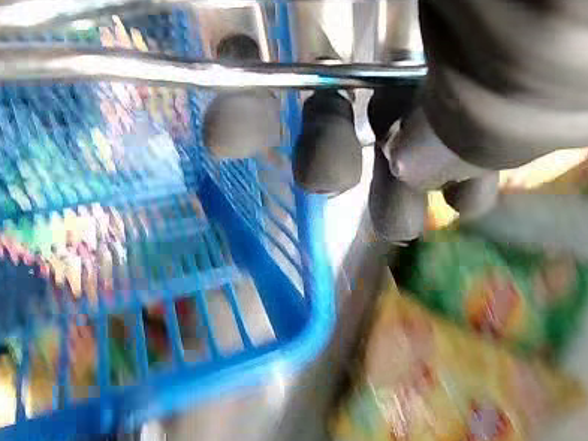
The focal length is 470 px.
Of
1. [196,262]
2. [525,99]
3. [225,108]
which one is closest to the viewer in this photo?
[525,99]

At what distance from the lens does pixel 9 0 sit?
79 mm

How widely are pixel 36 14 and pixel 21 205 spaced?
0.374 metres

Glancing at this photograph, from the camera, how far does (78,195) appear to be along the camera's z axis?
41.7 cm

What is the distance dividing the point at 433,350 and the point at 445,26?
52.1cm

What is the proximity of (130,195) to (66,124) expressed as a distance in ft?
0.254

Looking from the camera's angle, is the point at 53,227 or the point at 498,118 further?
the point at 53,227

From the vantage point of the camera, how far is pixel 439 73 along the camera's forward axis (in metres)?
0.068

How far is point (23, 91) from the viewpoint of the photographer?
0.361 meters

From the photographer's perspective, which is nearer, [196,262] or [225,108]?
[225,108]

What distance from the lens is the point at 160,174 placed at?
0.430 meters

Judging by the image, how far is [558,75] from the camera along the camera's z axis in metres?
0.055

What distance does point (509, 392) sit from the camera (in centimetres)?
52.1

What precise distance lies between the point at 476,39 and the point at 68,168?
1.342 ft

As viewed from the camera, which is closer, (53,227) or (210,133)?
(210,133)

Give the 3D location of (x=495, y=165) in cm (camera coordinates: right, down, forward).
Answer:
(3.5, -1.0, 7.9)

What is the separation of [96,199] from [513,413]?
1.597 ft

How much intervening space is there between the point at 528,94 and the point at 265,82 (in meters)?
0.060

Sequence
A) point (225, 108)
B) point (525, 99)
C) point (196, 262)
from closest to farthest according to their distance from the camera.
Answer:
point (525, 99), point (225, 108), point (196, 262)

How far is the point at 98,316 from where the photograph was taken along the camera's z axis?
35.7cm

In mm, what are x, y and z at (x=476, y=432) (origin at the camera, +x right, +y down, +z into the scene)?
(203, 235, 520)

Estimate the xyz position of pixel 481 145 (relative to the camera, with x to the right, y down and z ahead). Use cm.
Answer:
(3.0, -1.2, 7.2)

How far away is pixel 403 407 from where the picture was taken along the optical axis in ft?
1.730
